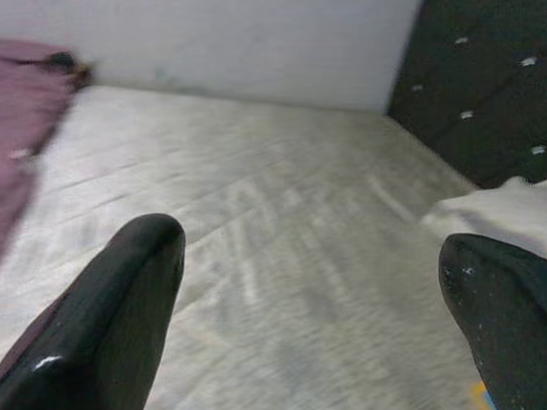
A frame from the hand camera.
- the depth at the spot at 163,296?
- 3.5 inches
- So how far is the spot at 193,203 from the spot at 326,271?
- 11.8 inches
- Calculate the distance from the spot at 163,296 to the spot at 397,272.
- 28.2 inches
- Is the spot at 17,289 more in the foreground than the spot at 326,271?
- yes
